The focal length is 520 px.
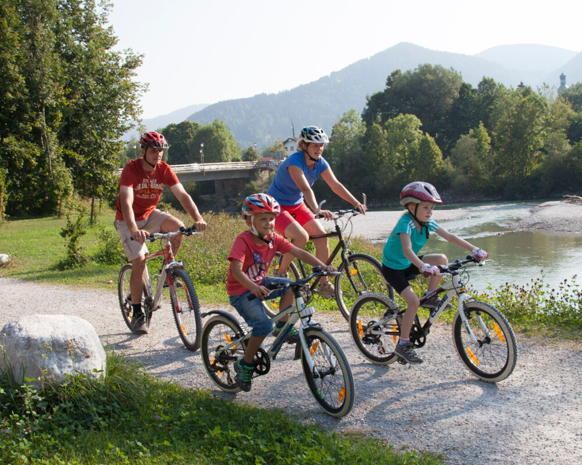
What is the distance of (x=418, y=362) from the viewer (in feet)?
15.6

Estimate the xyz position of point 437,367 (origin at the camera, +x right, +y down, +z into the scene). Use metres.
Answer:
(1.45, 1.33, 5.09)

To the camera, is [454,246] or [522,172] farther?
[522,172]

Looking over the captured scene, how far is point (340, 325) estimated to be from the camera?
266 inches

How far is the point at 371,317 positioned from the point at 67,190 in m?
29.9

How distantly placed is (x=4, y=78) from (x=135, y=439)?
94.7 feet

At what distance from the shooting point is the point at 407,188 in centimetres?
488

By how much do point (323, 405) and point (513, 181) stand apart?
54537 mm

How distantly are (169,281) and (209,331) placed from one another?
1407 millimetres

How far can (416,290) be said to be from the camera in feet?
29.4

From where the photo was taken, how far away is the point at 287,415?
13.6 ft

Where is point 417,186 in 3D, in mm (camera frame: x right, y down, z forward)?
(1185, -435, 4848)

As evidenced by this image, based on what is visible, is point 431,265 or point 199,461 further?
point 431,265

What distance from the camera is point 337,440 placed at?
362 cm

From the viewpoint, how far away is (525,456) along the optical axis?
3.39 metres

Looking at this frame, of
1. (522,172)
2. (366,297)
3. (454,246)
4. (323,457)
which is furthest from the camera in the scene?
(522,172)

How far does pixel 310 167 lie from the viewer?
6.29 meters

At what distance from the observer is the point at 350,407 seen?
12.8 feet

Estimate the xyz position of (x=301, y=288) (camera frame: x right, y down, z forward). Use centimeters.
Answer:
(9, 45, 414)

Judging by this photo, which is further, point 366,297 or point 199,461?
point 366,297

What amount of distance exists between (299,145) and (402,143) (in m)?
59.7

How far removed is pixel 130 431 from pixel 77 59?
3203 centimetres

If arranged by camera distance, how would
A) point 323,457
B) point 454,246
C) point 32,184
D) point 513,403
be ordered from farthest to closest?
1. point 32,184
2. point 454,246
3. point 513,403
4. point 323,457
